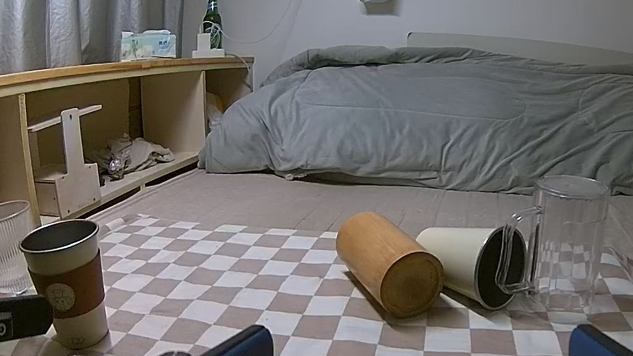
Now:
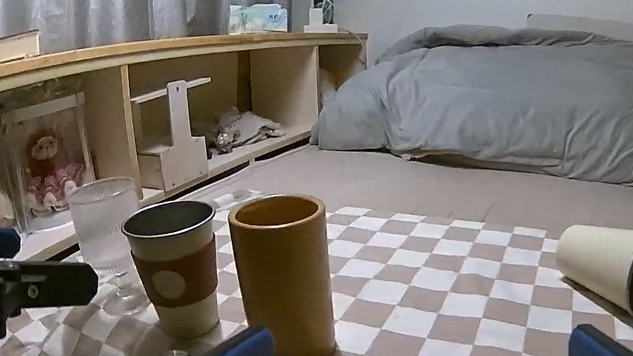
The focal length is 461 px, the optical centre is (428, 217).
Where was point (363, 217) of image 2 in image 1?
[239, 233]
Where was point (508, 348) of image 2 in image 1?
[364, 341]
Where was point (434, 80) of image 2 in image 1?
[315, 101]
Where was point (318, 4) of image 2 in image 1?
[207, 29]
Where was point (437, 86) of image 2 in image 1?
[317, 107]
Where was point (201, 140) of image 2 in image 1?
[93, 167]
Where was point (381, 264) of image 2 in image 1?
[253, 275]
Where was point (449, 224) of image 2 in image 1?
[318, 235]
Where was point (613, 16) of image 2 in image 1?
[492, 32]
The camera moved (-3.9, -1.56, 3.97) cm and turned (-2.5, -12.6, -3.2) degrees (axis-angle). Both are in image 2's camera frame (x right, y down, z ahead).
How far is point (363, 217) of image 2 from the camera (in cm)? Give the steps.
Same point in image 1: (239, 233)
Lens distortion: too large to triangulate
Estimated depth ≈ 62.2 cm
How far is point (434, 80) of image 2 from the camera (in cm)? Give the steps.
Same point in image 1: (315, 101)
Lens distortion: small
Without the rotation = (315, 101) rotated by (2.5, 12.6, 3.2) degrees = (425, 80)
Parallax in x = 425 − 434 = -9 px, too small to triangulate
Estimated depth ≈ 119.9 cm
